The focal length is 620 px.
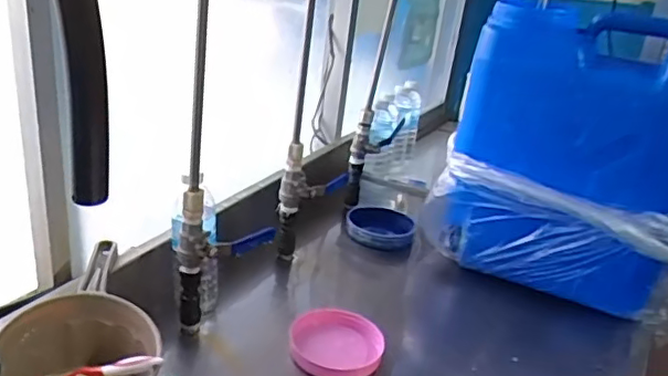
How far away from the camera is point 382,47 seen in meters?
1.412

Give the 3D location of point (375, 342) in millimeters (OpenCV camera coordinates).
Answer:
(55, 205, 825)

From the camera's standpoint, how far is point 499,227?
0.993 m

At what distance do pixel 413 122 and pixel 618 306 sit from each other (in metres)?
0.739

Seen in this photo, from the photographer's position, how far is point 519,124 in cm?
94.1

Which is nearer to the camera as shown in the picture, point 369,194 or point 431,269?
point 431,269

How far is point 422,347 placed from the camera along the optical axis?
105.0cm

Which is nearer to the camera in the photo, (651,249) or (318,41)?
(651,249)

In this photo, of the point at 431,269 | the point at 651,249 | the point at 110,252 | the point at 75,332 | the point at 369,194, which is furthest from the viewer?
the point at 369,194

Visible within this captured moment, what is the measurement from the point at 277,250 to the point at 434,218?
0.881ft

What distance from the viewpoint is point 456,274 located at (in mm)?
1069

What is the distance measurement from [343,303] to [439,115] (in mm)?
967

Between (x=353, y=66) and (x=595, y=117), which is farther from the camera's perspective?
(x=353, y=66)

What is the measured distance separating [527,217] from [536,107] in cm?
16.3

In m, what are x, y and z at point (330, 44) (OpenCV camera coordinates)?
(-0.009, -0.289, 1.278)

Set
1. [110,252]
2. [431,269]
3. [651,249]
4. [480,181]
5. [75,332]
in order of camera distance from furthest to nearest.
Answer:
[431,269] > [480,181] > [651,249] > [110,252] > [75,332]

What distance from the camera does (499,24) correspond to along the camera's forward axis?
931 mm

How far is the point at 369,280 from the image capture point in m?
1.075

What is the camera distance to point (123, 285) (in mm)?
815

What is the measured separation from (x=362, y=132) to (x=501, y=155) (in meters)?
0.296

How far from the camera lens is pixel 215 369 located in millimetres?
949

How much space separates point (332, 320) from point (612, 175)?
0.436m

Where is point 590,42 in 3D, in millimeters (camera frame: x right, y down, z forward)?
(357, -203, 927)
